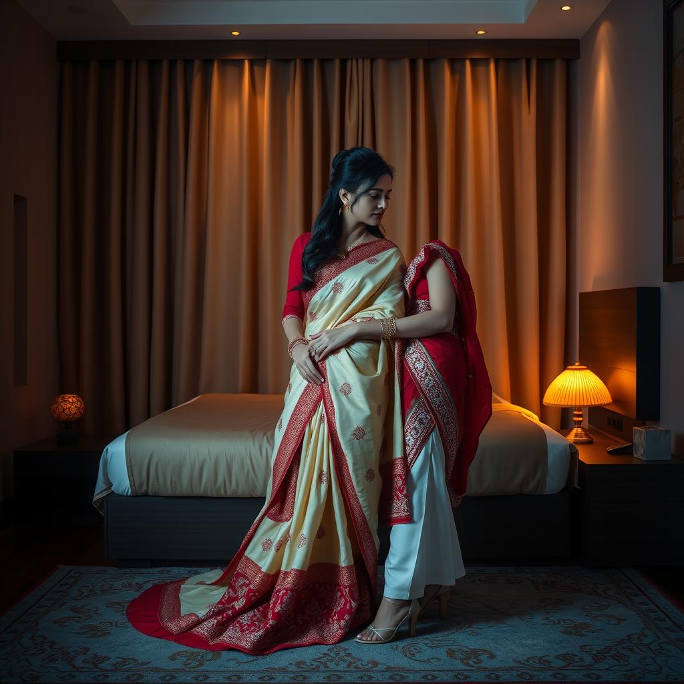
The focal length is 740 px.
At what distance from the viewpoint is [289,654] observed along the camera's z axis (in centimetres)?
211

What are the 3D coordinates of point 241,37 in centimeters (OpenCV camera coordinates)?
(-57, -174, 423)

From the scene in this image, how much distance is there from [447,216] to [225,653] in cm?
288

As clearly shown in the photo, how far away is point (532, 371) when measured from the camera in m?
4.29

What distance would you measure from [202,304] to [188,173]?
0.78 metres

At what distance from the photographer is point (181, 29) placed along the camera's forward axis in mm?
4098

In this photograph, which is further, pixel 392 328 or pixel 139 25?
pixel 139 25

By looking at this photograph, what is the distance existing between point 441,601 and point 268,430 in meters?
0.98

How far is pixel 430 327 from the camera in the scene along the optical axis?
86.6 inches

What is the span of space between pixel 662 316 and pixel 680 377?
0.30m

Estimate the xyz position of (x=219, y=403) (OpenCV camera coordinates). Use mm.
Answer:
(-625, 315, 3768)

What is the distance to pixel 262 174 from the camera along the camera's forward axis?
4.40 meters

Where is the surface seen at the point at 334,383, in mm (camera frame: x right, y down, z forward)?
(-23, 122, 2197)

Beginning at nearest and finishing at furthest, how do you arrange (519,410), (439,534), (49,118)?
(439,534)
(519,410)
(49,118)

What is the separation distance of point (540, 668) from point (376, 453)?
2.40ft

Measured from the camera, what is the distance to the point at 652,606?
2.44m

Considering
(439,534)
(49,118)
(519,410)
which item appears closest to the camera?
(439,534)

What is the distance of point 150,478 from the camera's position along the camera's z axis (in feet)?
9.23

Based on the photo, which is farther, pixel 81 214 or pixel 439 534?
pixel 81 214

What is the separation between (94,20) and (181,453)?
254cm

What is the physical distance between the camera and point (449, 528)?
2.18 m

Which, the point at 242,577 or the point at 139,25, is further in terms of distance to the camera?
the point at 139,25

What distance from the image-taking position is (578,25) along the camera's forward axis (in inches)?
158
